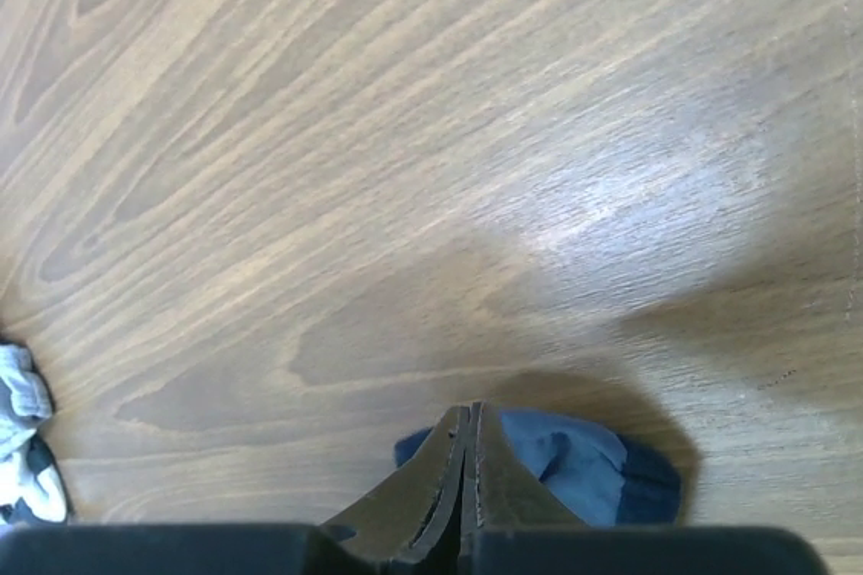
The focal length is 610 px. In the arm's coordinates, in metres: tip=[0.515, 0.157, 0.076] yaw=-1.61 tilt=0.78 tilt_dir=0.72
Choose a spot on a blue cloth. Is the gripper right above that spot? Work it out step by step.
Blue cloth: pixel (614, 480)
Going straight down, the gripper lands at: (550, 368)
Error right in the image ≈ 0.028 m
Error up in the image ≈ -0.021 m
Image right, in the arm's axes = (cos(yaw), sin(yaw)) = (cos(-1.61), sin(-1.61)) = (-0.039, -0.999)
Image up, in the arm's axes = (-sin(yaw), cos(yaw)) = (0.999, -0.039)
Move = error right · image right + error up · image up = 0.028 · (-0.039, -0.999) + (-0.021) · (0.999, -0.039) = (-0.022, -0.027) m
New position = tip + move = (0.515, 0.157) + (-0.022, -0.027) = (0.493, 0.130) m
Distance to move = √((-0.022)² + (-0.027)²) = 0.035 m
Lined up (within 0.02 m)? 0.035 ≥ 0.02, so no
